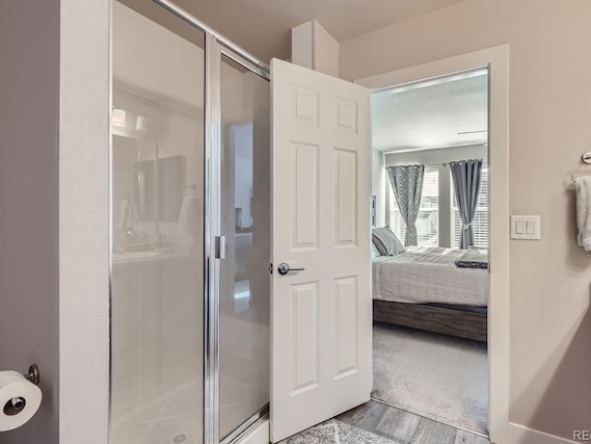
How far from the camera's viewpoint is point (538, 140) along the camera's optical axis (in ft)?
5.16

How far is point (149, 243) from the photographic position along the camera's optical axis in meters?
1.59

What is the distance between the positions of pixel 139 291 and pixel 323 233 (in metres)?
0.99

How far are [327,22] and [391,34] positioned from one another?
41cm

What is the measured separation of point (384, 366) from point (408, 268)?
114 cm

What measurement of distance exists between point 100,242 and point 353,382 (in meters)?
1.70

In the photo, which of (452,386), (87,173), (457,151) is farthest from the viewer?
(457,151)

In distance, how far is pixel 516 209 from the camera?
5.33 ft

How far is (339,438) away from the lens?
67.4 inches

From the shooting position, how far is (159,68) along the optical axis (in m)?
1.61

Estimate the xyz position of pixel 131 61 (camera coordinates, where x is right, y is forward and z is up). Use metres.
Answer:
(-0.75, 1.48, 0.73)

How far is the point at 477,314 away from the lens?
294cm

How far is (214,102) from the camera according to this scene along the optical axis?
159 centimetres

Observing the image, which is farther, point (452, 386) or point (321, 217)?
point (452, 386)

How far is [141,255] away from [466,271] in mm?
2881

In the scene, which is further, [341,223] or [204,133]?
[341,223]

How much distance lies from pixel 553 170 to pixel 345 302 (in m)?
1.30

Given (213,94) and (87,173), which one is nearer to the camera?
(87,173)

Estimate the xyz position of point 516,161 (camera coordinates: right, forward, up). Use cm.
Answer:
(116, 162, 32)

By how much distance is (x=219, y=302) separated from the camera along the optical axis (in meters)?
1.67

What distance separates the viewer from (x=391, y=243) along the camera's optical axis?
4.50m

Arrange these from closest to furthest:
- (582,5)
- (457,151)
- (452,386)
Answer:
(582,5)
(452,386)
(457,151)

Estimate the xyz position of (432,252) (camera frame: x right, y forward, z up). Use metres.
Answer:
(1.96, 4.47, -0.43)
